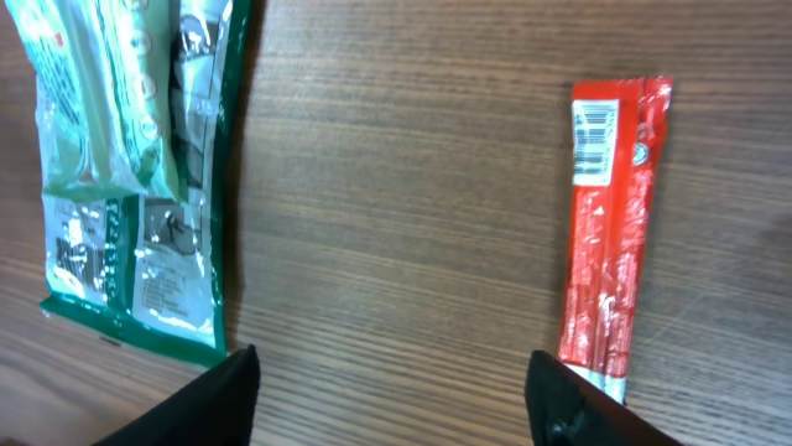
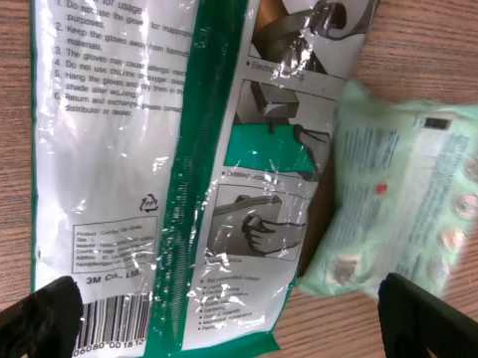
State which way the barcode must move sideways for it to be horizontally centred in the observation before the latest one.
left
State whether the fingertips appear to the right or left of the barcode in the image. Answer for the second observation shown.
right
